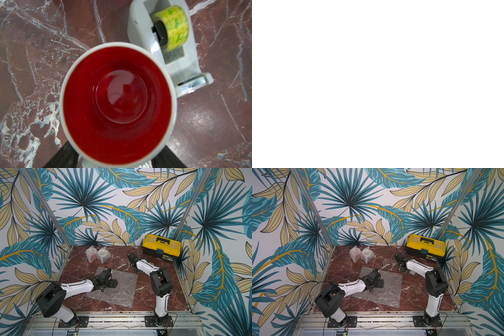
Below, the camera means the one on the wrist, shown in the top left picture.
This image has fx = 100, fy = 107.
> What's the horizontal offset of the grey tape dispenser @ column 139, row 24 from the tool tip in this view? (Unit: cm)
2.6 cm right.
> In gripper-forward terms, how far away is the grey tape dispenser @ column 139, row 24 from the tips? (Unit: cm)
Roughly 5.5 cm.
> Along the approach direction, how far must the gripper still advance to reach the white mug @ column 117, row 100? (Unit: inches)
2.0 in in the pointing direction.
